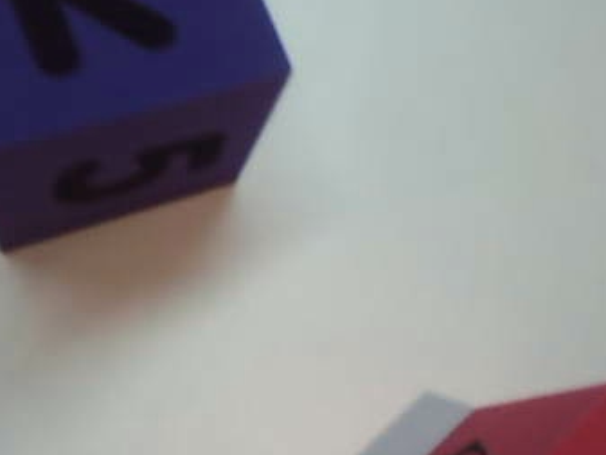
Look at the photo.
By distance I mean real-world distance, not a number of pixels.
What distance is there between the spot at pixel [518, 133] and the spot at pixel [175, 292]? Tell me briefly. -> Somewhere around 9 cm.
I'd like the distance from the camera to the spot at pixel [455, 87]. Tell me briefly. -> Around 20 cm.
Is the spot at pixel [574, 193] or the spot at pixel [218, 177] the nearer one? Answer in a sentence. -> The spot at pixel [218, 177] is closer.
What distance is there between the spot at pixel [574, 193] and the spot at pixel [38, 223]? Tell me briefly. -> Looks like 12 cm.
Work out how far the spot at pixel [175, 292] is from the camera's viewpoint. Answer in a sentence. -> Its depth is about 16 cm.
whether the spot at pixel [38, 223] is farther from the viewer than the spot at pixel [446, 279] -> nope
